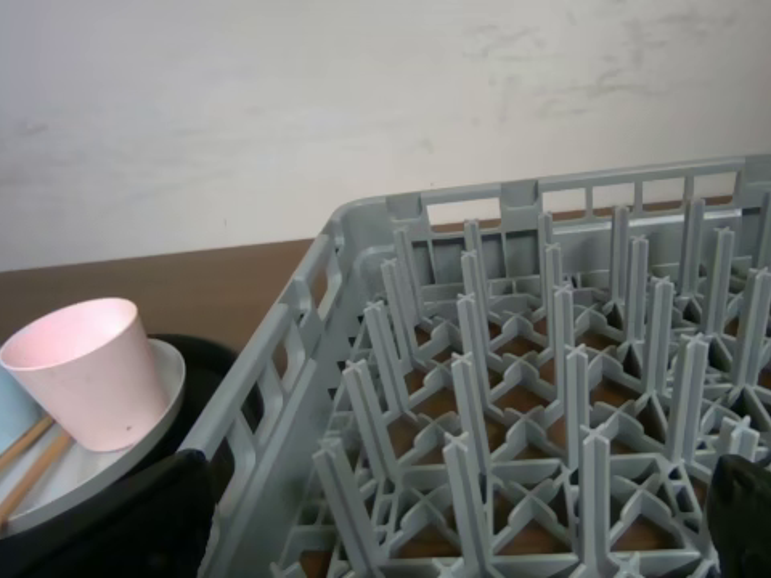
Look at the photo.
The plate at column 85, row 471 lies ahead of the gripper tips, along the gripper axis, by 18.5 centimetres.
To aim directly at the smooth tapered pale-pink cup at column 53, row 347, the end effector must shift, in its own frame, down.
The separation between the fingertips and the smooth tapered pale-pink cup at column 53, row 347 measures 35.8 centimetres.
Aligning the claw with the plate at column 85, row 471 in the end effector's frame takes 24.7 centimetres to the left and 18.1 centimetres down.
